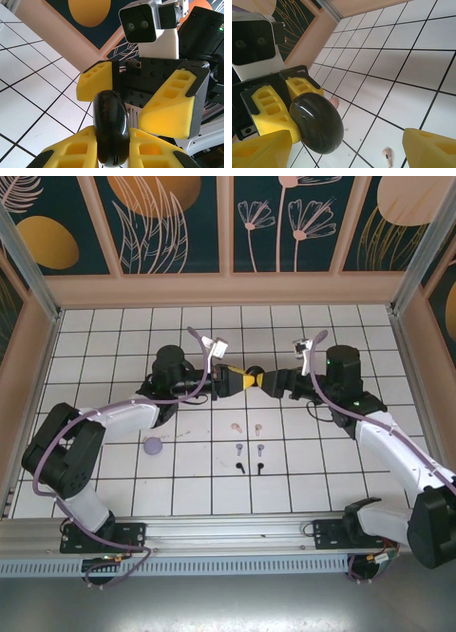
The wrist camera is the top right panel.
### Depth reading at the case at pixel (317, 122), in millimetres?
88 millimetres.

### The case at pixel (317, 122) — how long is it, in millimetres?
46 millimetres.

